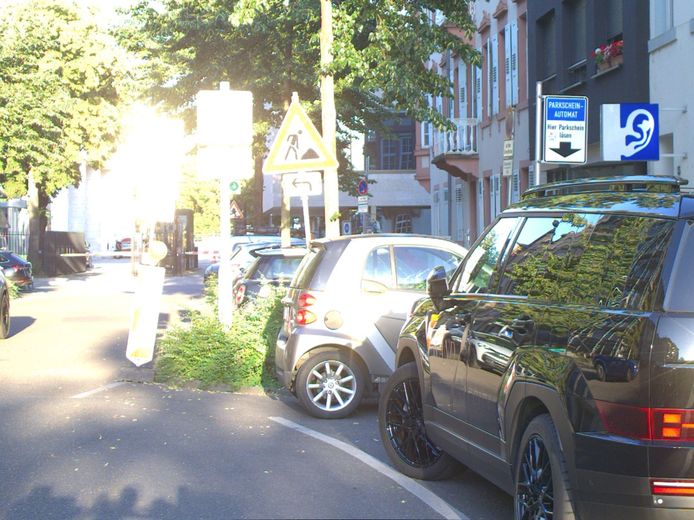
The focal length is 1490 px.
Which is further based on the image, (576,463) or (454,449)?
(454,449)

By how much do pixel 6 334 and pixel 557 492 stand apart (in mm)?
20289

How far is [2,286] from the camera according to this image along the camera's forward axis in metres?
22.1

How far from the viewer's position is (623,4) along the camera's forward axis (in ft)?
83.2

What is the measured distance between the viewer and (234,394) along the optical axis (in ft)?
49.4

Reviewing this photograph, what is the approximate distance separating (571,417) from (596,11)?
2223 centimetres

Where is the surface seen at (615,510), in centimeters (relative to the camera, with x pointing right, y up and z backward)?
(100, -93, -556)

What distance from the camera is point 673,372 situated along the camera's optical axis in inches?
211

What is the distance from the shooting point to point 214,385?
15.4 m

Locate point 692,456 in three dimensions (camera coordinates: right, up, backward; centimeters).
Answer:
(125, -71, -537)

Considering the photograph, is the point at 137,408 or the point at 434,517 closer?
the point at 434,517

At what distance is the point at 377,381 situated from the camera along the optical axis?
485 inches

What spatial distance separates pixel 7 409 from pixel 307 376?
2.99 m

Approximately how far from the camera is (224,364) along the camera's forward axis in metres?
15.4

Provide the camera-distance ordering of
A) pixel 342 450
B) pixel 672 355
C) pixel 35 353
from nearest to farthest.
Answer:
pixel 672 355, pixel 342 450, pixel 35 353

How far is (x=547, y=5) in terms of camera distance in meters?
30.9

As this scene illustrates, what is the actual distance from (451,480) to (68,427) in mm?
4219

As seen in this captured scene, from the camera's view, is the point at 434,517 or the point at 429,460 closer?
the point at 434,517

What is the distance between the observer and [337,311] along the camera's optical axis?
12.4 m

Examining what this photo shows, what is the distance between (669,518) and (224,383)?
395 inches

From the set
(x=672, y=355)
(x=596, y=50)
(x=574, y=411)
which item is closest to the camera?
(x=672, y=355)

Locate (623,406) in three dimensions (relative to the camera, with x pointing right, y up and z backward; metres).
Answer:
(1.05, -0.55, -5.65)

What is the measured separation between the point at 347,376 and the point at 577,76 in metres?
17.0
